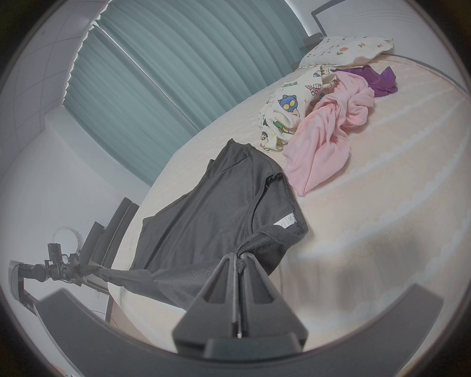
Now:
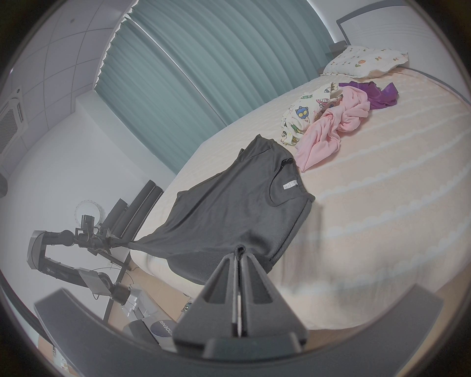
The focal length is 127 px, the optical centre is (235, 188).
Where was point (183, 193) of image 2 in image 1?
[149, 220]
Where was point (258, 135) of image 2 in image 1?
[231, 140]
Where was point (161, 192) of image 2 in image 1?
[137, 209]
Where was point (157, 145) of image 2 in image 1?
[128, 159]
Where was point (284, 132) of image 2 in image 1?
[264, 134]
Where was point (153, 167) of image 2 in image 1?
[126, 183]
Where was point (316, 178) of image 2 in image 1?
[325, 207]
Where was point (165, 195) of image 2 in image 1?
[135, 218]
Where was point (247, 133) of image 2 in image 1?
[219, 138]
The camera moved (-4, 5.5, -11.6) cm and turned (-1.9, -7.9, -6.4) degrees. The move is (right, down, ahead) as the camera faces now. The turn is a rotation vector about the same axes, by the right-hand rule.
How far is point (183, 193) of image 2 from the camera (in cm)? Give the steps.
In image 1: (149, 220)
Lens distortion: too large to triangulate
Estimated depth ≈ 62.9 cm
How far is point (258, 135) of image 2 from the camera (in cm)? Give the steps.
In image 1: (231, 140)
Lens distortion: small
With the camera's turn undone = (231, 140) rotated by (1.9, 7.9, 6.4) degrees = (254, 136)
Disparity in x = 254 - 258 = -4 px, too small to triangulate
Estimated depth ≈ 50.6 cm
